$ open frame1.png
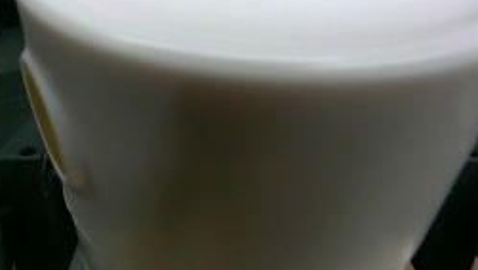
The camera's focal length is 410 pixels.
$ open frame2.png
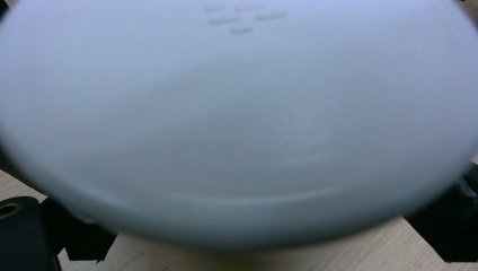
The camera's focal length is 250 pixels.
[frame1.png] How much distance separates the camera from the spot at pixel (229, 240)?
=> 6.3 cm
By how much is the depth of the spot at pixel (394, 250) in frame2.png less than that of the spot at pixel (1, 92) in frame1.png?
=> 39.3 cm
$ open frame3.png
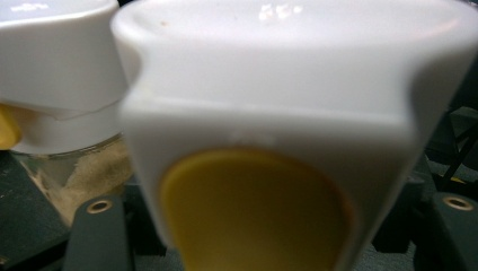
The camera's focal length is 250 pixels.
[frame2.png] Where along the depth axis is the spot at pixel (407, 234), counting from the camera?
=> 14.7 cm
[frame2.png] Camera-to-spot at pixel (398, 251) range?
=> 14.2 cm
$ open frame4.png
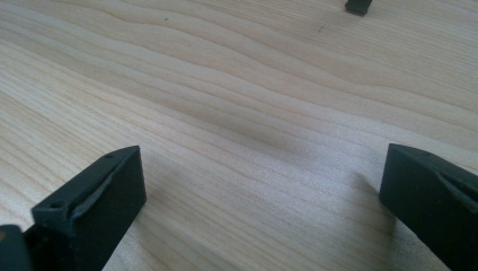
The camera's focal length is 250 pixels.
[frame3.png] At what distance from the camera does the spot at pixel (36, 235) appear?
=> 34.2 cm
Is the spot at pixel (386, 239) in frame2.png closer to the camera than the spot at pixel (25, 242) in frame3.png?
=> yep
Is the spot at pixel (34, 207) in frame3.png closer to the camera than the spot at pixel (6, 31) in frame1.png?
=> yep
